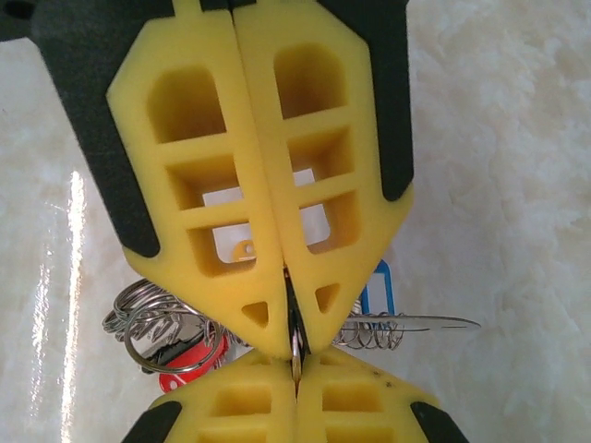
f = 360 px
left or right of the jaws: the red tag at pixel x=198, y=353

left

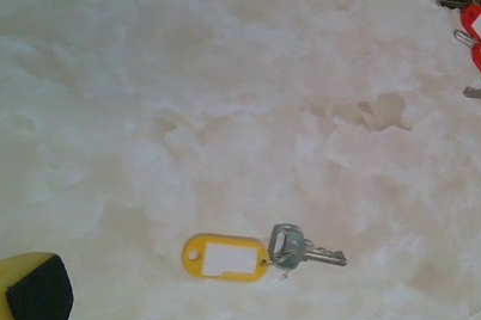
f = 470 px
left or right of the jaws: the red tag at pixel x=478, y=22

right

